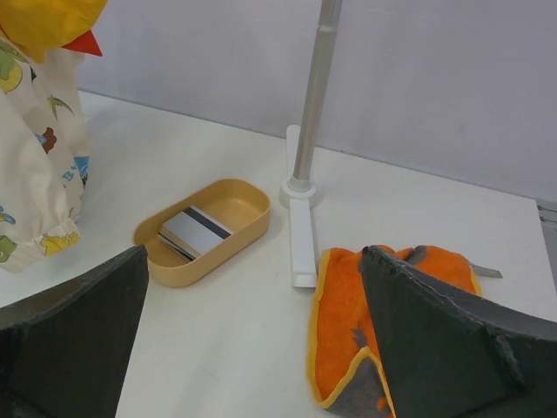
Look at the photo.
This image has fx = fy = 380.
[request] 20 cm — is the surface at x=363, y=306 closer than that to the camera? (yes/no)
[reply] No.
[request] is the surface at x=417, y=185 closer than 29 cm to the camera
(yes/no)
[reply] No.
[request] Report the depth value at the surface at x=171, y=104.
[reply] 79.5 cm.
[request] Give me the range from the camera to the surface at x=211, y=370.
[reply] 38.0 cm.
